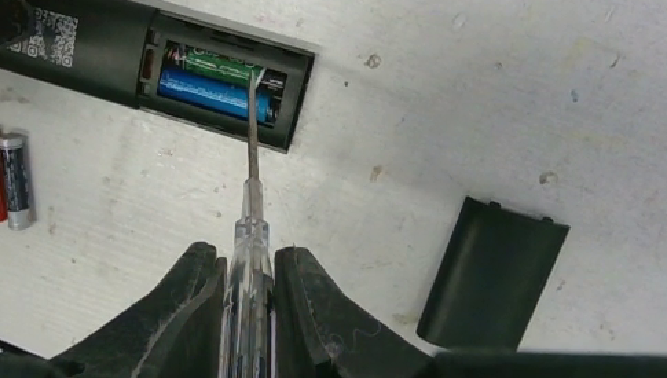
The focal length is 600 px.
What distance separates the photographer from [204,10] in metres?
0.221

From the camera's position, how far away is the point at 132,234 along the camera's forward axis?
25.7 cm

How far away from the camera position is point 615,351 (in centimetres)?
25.5

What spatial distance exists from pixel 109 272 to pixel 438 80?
16.6cm

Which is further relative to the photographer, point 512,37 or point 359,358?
point 512,37

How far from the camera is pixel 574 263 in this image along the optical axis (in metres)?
0.243

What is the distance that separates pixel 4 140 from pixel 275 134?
118 mm

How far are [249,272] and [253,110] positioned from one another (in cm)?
9.3

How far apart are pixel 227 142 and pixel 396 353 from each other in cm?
17.2

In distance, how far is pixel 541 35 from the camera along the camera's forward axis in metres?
0.215

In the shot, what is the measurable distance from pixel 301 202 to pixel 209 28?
0.078 metres

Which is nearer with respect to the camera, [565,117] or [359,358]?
[359,358]

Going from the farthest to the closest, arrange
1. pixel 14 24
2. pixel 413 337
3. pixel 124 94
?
pixel 413 337
pixel 124 94
pixel 14 24

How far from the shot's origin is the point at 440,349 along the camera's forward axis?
0.261 m

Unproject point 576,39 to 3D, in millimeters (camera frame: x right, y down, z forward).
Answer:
(83, -52, 215)

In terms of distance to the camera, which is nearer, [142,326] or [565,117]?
[142,326]

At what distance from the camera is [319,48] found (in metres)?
0.223

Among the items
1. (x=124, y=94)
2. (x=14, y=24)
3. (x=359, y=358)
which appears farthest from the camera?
(x=124, y=94)

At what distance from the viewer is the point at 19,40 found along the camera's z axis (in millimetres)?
209

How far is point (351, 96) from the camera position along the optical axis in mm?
228

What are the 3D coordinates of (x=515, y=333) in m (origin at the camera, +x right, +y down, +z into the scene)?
(0.071, 0.057, 0.247)

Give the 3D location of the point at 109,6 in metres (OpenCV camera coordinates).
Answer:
(-0.083, -0.068, 0.211)

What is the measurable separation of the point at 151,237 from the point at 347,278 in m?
0.087
